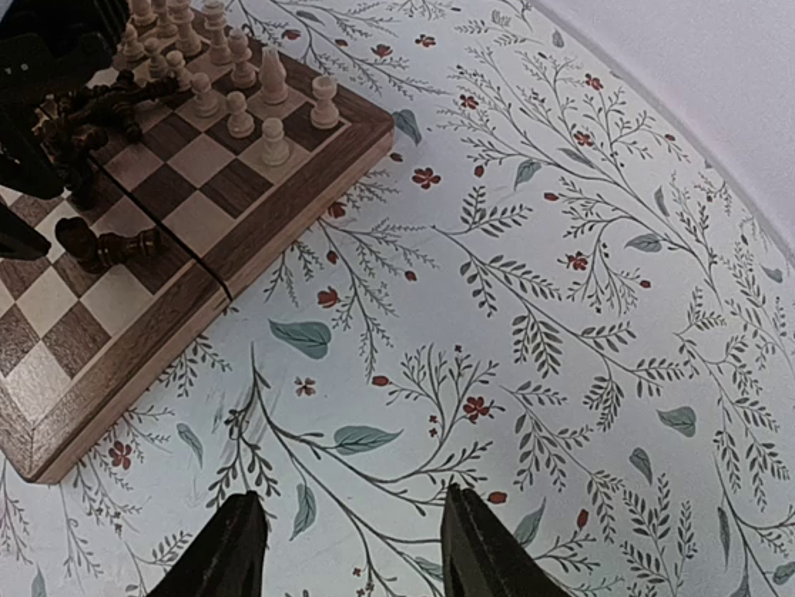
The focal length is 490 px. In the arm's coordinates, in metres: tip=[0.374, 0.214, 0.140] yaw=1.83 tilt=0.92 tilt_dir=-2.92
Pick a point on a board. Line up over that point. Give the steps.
Board: at (52, 345)
Spot straight below the gripper: (337, 504)
Error right in the image ≈ -0.144 m
Error up in the image ≈ 0.068 m
Image right, in the arm's axes = (cos(yaw), sin(yaw)) = (cos(1.83), sin(1.83)) = (-0.256, 0.967)
Image up, in the arm's axes = (-sin(yaw), cos(yaw)) = (-0.967, -0.256)
Move = error right × image right + error up × image up = -0.144 × (-0.256, 0.967) + 0.068 × (-0.967, -0.256) = (-0.029, -0.157) m
Target = tip + move = (0.374, 0.214) + (-0.029, -0.157) = (0.345, 0.057) m
Length of the move = √((-0.029)² + (-0.157)²) = 0.160 m
Lined up already (within 0.02 m)? 0.160 ≥ 0.02, so no
